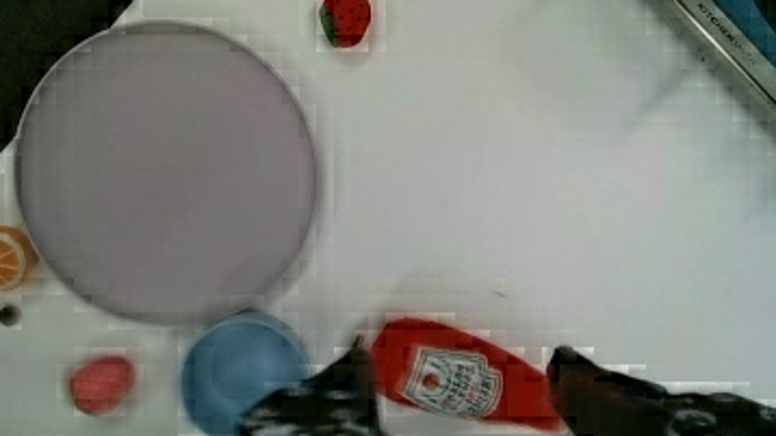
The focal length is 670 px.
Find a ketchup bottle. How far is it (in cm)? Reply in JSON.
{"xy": [447, 374], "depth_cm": 55.1}
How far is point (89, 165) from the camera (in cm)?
55.3
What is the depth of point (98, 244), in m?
0.56
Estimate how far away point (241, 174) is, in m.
0.56
